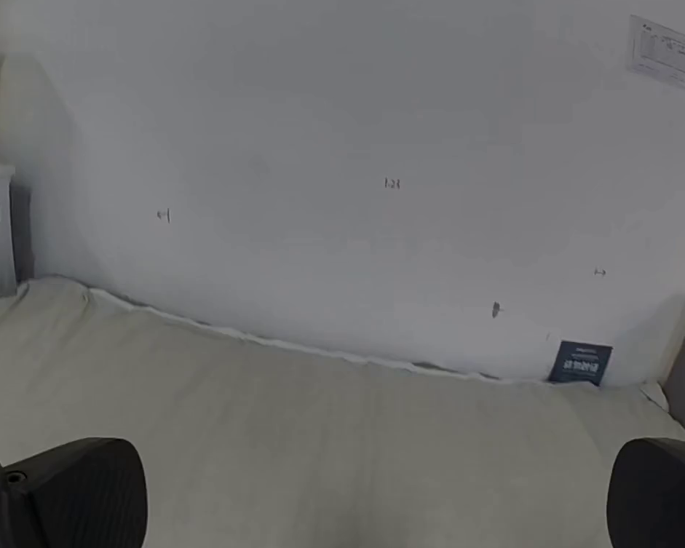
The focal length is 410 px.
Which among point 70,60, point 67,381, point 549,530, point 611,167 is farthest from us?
point 70,60

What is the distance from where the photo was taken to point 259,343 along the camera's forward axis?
1.058 meters

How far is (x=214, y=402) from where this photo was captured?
80.5cm

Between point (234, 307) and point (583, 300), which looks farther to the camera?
point (234, 307)

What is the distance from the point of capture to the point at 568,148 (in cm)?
90.5

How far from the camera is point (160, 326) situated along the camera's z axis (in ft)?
3.422

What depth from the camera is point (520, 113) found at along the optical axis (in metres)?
0.900

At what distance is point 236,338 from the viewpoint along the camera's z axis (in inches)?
41.90

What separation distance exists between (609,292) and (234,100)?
3.777 feet

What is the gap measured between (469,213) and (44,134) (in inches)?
54.69

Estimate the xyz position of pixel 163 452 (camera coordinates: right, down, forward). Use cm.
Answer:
(-31.3, 31.4, 64.5)

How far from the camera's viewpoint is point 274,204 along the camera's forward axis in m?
1.071

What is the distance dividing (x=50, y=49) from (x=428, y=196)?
4.386 feet

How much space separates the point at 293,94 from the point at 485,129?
19.18 inches

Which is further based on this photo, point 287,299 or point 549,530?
point 287,299

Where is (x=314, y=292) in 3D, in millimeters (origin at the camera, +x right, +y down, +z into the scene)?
(-75, 52, 1127)

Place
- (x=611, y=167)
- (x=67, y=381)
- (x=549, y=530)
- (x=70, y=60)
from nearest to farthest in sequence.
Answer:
(x=549, y=530), (x=67, y=381), (x=611, y=167), (x=70, y=60)

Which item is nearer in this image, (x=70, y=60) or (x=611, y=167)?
(x=611, y=167)

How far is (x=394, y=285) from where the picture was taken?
3.563ft

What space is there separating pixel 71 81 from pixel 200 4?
52.2 cm

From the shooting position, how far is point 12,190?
1227 mm

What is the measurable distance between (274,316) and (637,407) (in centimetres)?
105.6

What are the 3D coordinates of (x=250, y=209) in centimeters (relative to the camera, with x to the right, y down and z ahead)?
(-24.7, -16.9, 108.6)
